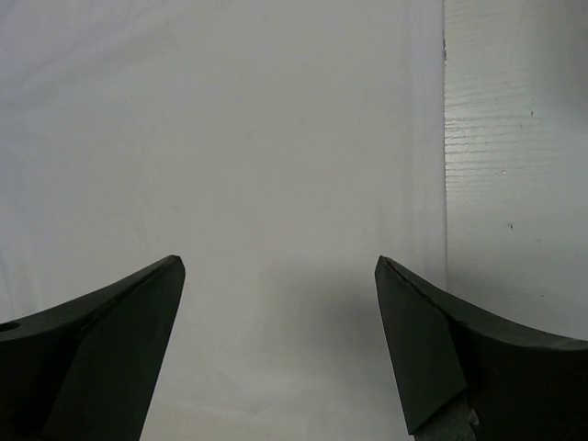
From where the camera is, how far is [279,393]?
0.893 ft

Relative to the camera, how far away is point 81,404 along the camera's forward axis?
3.13 inches

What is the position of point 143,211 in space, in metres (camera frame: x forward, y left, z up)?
(0.308, 0.129, 0.012)

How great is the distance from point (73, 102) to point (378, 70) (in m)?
0.276

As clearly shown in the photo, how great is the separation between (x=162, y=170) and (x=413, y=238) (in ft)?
0.674

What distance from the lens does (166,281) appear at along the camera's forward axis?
0.131m

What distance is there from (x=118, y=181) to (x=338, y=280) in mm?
212

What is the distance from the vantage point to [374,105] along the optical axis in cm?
23.4

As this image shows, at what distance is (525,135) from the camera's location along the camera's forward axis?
8.08 inches

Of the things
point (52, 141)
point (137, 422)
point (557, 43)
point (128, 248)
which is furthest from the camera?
point (52, 141)

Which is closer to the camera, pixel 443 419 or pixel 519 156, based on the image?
pixel 443 419

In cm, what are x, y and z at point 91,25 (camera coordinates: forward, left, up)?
(31.5, 18.0, 17.8)

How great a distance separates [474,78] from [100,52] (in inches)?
11.90

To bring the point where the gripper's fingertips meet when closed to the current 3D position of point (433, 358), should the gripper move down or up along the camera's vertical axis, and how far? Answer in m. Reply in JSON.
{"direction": "down", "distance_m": 0.017}

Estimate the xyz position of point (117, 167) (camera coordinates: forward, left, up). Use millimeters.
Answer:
(315, 156, 51)

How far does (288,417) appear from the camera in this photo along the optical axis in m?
0.271

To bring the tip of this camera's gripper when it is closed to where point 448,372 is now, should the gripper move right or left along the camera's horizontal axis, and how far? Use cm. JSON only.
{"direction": "right", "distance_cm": 4.2}

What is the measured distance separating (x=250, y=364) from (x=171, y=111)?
8.32 inches

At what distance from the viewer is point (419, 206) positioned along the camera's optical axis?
8.99 inches

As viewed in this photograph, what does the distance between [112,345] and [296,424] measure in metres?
0.217

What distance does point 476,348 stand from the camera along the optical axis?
0.070 metres

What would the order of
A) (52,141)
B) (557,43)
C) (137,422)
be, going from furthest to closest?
(52,141) → (557,43) → (137,422)

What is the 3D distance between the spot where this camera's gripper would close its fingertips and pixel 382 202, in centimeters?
11.3

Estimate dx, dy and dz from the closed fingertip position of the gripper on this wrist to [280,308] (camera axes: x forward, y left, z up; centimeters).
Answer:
(11.8, 0.4, -4.4)

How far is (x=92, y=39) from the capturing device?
315 mm

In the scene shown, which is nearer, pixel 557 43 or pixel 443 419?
pixel 443 419
